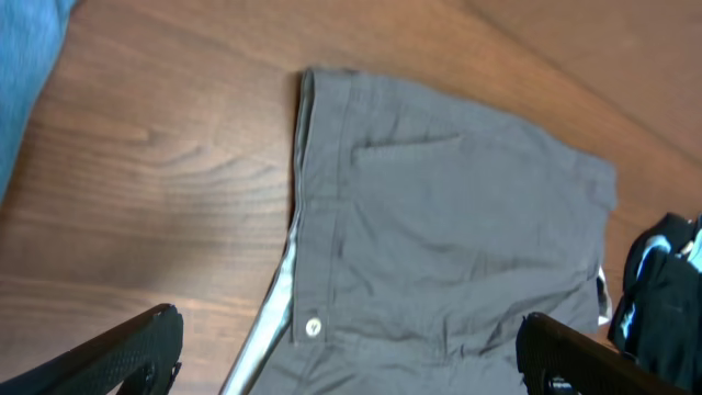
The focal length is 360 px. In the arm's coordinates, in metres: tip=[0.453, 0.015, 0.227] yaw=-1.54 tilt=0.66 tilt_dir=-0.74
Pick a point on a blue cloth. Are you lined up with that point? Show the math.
Blue cloth: pixel (33, 18)
Spot straight below the gripper: (221, 236)
Gap right in the image ≈ -0.115 m
Gap up in the image ≈ 0.142 m
Image right, in the arm's axes = (cos(yaw), sin(yaw)) = (cos(-1.54), sin(-1.54)) = (0.031, -1.000)
Image up, in the arm's axes = (-sin(yaw), cos(yaw)) = (1.000, 0.031)
Move = gap right * image right + gap up * image up = -0.115 * (0.031, -1.000) + 0.142 * (1.000, 0.031) = (0.138, 0.119) m
Goal = tip + move = (0.453, 0.015) + (0.138, 0.119) = (0.591, 0.134) m
Distance to move = sqrt(0.138^2 + 0.119^2) = 0.182 m
Lined up (within 0.02 m)? 0.182 >= 0.02, so no
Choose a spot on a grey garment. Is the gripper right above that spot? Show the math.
Grey garment: pixel (452, 209)
Spot straight below the gripper: (221, 236)
Gap right in the image ≈ 0.249 m
Gap up in the image ≈ 0.021 m
Image right, in the arm's axes = (cos(yaw), sin(yaw)) = (cos(-1.54), sin(-1.54)) = (0.031, -1.000)
Image up, in the arm's axes = (-sin(yaw), cos(yaw)) = (1.000, 0.031)
Move = gap right * image right + gap up * image up = 0.249 * (0.031, -1.000) + 0.021 * (1.000, 0.031) = (0.029, -0.248) m
Goal = tip + move = (0.453, 0.015) + (0.029, -0.248) = (0.482, -0.233) m
Distance to move = sqrt(0.029^2 + (-0.248)^2) = 0.250 m
Lined up (within 0.02 m)? 0.250 >= 0.02, so no
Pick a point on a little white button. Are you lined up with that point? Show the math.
Little white button: pixel (313, 328)
Spot straight below the gripper: (221, 236)
Gap right in the image ≈ 0.078 m
Gap up in the image ≈ -0.087 m
Image right, in the arm's axes = (cos(yaw), sin(yaw)) = (cos(-1.54), sin(-1.54)) = (0.031, -1.000)
Image up, in the arm's axes = (-sin(yaw), cos(yaw)) = (1.000, 0.031)
Move = gap right * image right + gap up * image up = 0.078 * (0.031, -1.000) + (-0.087) * (1.000, 0.031) = (-0.085, -0.081) m
Goal = tip + move = (0.453, 0.015) + (-0.085, -0.081) = (0.368, -0.066) m
Distance to move = sqrt((-0.085)^2 + (-0.081)^2) = 0.117 m
Lined up (within 0.02 m)? 0.117 >= 0.02, so no
